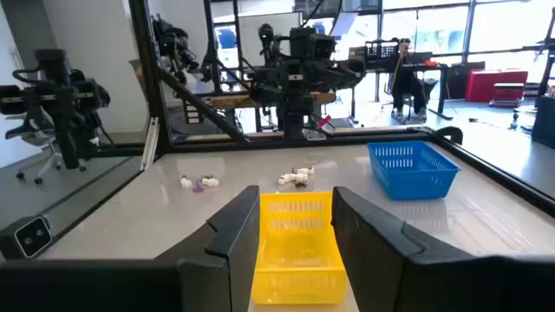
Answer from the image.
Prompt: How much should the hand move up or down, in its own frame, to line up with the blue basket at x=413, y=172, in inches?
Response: 4.8in down

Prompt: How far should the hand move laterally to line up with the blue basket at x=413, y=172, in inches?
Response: 7.9in to the right

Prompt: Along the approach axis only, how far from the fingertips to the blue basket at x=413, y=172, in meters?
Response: 0.304m

